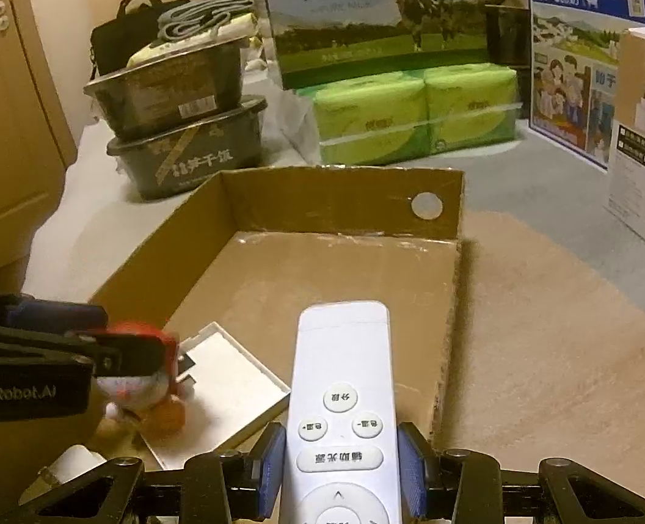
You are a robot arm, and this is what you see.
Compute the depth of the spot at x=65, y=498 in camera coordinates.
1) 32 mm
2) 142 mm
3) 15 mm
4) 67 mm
4)
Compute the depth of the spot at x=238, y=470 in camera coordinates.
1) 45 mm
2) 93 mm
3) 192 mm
2)
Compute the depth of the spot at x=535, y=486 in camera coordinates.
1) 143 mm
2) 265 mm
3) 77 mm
3)
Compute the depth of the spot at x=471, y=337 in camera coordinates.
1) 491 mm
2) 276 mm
2)
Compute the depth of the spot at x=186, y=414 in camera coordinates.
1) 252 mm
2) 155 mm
1)
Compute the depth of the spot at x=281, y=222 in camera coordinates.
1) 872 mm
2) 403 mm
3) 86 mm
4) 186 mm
2)
